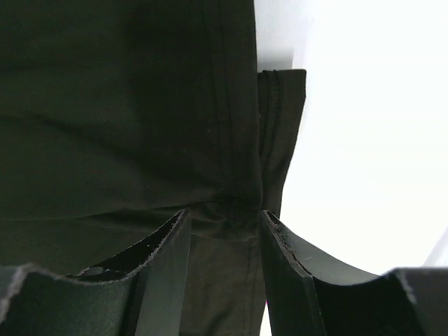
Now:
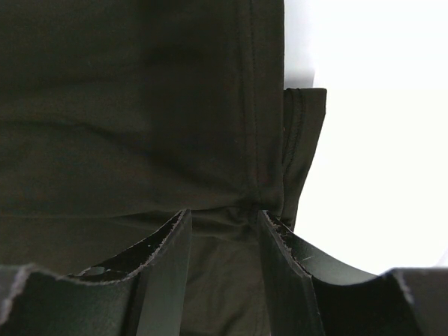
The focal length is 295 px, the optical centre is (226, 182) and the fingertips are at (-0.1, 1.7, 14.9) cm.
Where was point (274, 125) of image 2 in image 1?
[248, 112]
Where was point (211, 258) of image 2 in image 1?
[192, 256]
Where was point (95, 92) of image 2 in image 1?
[48, 80]
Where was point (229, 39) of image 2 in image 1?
[194, 14]
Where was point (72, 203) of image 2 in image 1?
[34, 203]
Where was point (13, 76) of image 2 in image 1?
out of view
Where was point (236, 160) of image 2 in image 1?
[211, 151]
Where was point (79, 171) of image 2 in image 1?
[39, 168]
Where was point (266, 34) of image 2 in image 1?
[236, 8]
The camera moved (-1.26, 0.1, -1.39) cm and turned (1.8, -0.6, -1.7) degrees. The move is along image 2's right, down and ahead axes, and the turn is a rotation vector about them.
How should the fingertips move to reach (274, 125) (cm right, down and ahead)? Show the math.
Same point in image 1: (248, 112)
Lens distortion: small
Corrected for the turn = (248, 112) rotated by (-1.8, 0.6, 1.7) degrees = (253, 122)
Shift in x = 253 − 274 = -21 px
Pixels from centre = 253 − 226 = 27 px
Depth = (focal length × move right − pixels from centre × move ahead) / shift = (295 × (-1.26) − 27 × (-1.39)) / (-21) = (-371.7 − (-37.53)) / (-21) = -334.17 / (-21) = 15.9 cm
Right of the camera = (x − centre x) × depth / focal length = (274 − 226) × 15.9 / 295 = 2.6 cm
Down from the camera = (y − centre y) × depth / focal length = (125 − 182) × 15.9 / 295 = -3.1 cm
From the fingertips = (right, down, depth) − fingertips = (2.6, -3.1, 15.9) − (-0.1, 1.7, 14.9) = (2.7, -4.8, 1.0) cm
Between the fingers? no
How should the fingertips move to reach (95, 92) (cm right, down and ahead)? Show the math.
Same point in image 1: (48, 80)
Lens distortion: small
Corrected for the turn = (48, 80) rotated by (-1.8, 0.6, 1.7) degrees = (57, 86)
Shift in x = 57 − 95 = -38 px
Pixels from centre = 57 − 226 = -169 px
Depth = (focal length × move right − pixels from centre × move ahead) / shift = (295 × (-1.26) − (-169) × (-1.39)) / (-38) = (-371.7 − 234.91) / (-38) = -606.61 / (-38) = 16.0 cm
Right of the camera = (x − centre x) × depth / focal length = (95 − 226) × 16.0 / 295 = -7.1 cm
Down from the camera = (y − centre y) × depth / focal length = (92 − 182) × 16.0 / 295 = -4.9 cm
From the fingertips = (right, down, depth) − fingertips = (-7.1, -4.9, 16.0) − (-0.1, 1.7, 14.9) = (-7.0, -6.6, 1.1) cm
Between the fingers? no
